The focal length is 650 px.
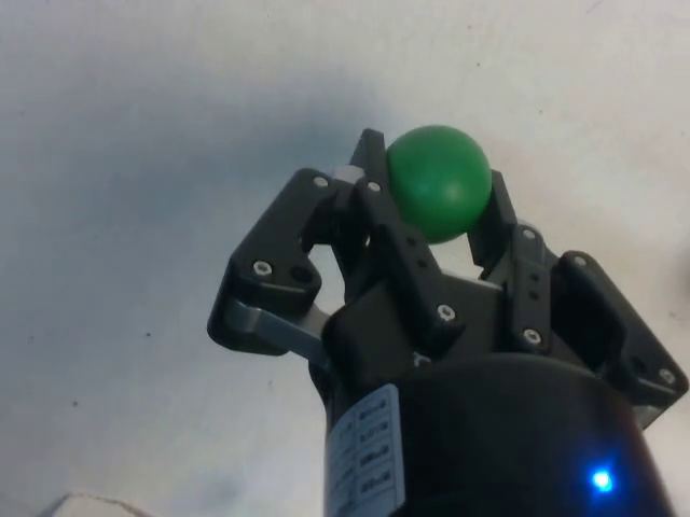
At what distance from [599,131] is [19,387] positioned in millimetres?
381

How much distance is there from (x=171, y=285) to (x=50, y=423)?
0.159 meters

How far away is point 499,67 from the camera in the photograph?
0.993 feet

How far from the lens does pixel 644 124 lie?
0.323m

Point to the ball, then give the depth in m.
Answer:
(439, 182), 0.207 m

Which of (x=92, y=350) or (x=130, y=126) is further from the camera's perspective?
(x=92, y=350)

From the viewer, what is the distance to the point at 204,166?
33.1 cm

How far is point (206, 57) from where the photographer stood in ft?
0.973

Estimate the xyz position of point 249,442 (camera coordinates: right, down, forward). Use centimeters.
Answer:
(-7.0, 12.4, 47.2)

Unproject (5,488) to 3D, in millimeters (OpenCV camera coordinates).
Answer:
(-258, 165, 499)

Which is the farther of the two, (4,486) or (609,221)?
(4,486)

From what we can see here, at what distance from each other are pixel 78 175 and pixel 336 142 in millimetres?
131

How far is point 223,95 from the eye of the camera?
30.8cm

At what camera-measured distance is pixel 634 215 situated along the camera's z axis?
0.358 m

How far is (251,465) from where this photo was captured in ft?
1.602

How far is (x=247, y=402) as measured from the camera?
17.53 inches

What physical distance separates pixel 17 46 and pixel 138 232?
106mm

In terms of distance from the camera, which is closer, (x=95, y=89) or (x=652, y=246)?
(x=95, y=89)
